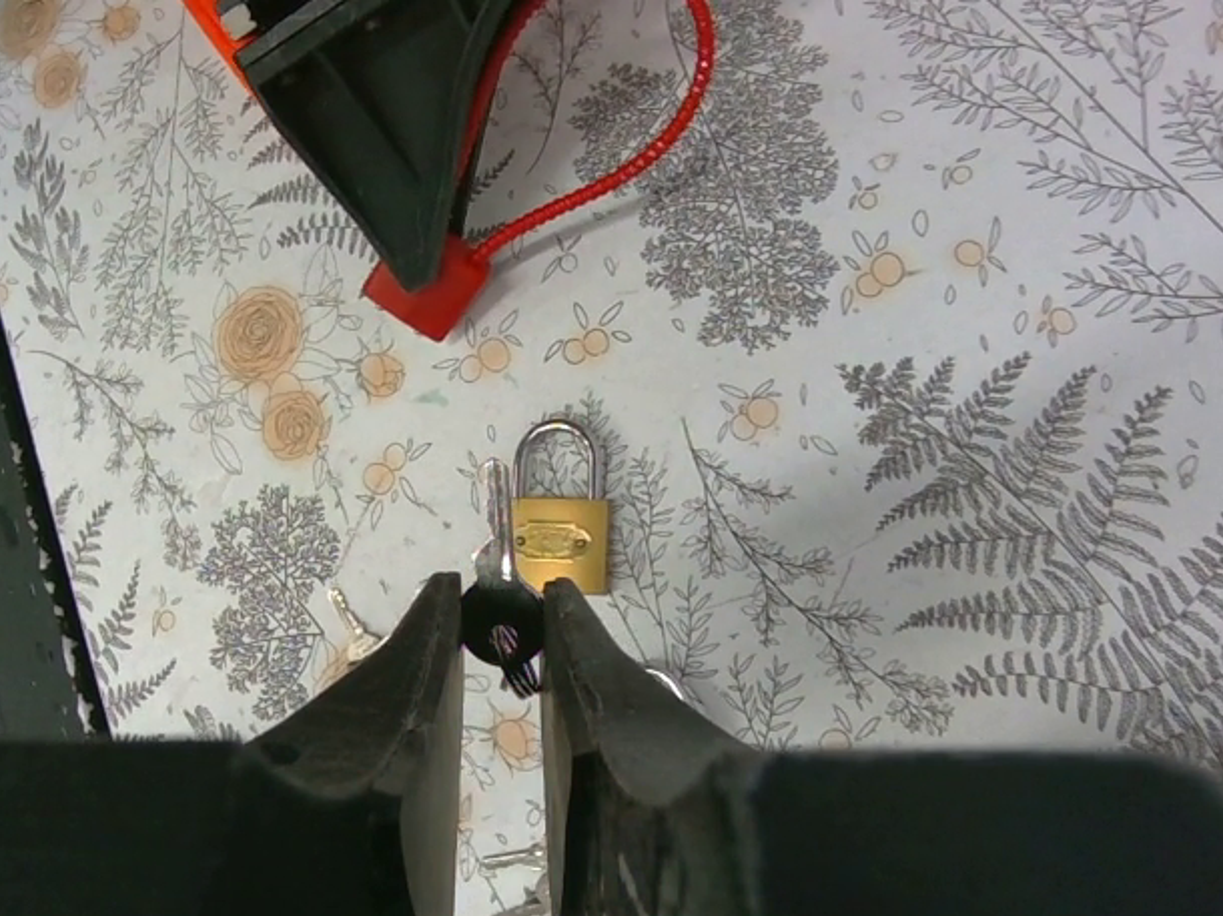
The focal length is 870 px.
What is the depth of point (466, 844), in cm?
28.7
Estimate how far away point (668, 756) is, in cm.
7.4
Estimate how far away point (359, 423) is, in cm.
32.2
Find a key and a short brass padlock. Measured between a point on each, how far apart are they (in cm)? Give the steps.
Key: pixel (355, 630), depth ≈ 31.0 cm
Short brass padlock: pixel (556, 526), depth ≈ 28.2 cm
Difference across the image ≈ 8.0 cm
Depth difference = 31.0 - 28.2 = 2.8 cm
Distance = √(difference across the image² + depth difference²) = √(8.0² + 2.8²) = 8.5 cm
